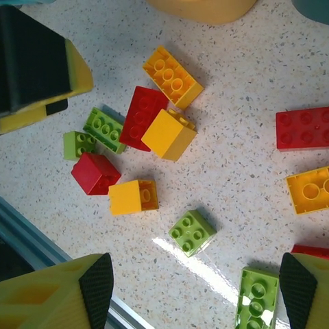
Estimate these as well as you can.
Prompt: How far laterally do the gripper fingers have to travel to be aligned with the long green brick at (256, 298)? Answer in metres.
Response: Around 0.054 metres right.

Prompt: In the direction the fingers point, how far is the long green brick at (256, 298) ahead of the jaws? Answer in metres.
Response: Approx. 0.088 metres.

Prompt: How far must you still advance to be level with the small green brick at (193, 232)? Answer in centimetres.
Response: 12.8 centimetres ahead.

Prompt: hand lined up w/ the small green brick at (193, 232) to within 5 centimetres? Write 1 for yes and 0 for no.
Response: 0

